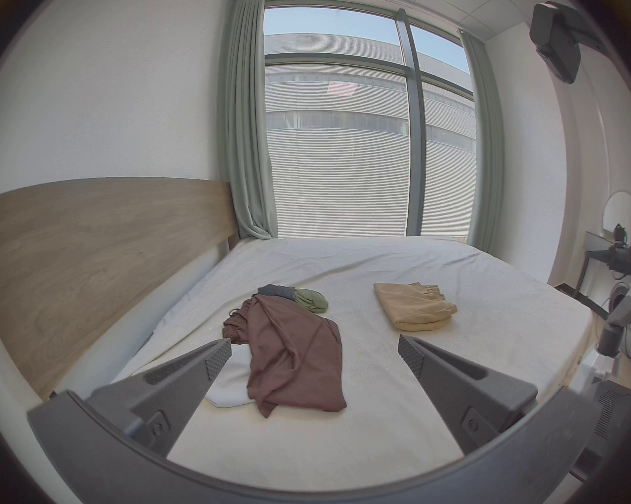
Operator: What's the distance from my viewpoint to the spot at pixel (332, 338)? Round it. Don't use digits.
Robot: eighteen inches
Operator: What's the 3D distance the spot at pixel (287, 95) to the spot at pixel (362, 310)? Round it. Don't use digits.
Robot: sixty-six inches
Operator: quick check: the spot at pixel (287, 95) or the spot at pixel (362, 310) closer to cam?
Robot: the spot at pixel (362, 310)
Operator: Depth check: is the spot at pixel (259, 99) in front of the spot at pixel (245, 276) from the camera's point of view?
Robot: nope
Operator: State how much farther from the camera the spot at pixel (284, 179) is than the spot at pixel (178, 183). Round it. Don't use digits.
Robot: thirty inches
